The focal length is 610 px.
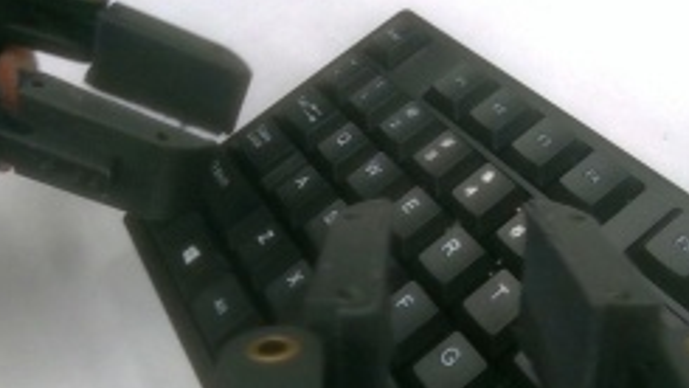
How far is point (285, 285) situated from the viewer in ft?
0.560

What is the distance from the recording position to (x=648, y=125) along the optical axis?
0.184m

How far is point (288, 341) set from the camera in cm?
7.1

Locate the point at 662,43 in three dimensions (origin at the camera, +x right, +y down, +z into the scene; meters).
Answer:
(0.110, -0.052, 0.202)

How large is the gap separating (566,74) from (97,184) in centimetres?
15.3

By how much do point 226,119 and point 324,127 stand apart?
34 millimetres

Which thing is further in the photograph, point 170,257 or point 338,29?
point 338,29

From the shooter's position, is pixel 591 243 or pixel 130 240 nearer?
pixel 591 243

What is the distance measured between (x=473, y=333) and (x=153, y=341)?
108 millimetres

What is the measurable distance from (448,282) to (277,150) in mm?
79

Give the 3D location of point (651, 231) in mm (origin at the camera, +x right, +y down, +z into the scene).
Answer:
(75, 9, 142)

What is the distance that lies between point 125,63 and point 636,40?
167 mm

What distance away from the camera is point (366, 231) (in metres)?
0.093

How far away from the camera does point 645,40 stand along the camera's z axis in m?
0.205

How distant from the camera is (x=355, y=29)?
263 mm

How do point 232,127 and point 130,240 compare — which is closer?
point 232,127

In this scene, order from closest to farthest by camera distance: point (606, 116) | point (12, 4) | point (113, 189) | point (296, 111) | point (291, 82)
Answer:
point (113, 189)
point (12, 4)
point (606, 116)
point (296, 111)
point (291, 82)

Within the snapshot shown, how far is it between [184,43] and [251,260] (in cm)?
6.3

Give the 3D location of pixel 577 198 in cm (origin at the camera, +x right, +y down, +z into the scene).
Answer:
(6.0, 0.1, 15.1)

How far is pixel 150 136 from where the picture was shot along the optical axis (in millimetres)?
140

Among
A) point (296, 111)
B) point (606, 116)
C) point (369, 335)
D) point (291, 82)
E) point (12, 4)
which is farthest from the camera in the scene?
point (291, 82)

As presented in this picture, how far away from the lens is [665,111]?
18.5 cm

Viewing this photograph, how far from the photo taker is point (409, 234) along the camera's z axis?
6.48 inches
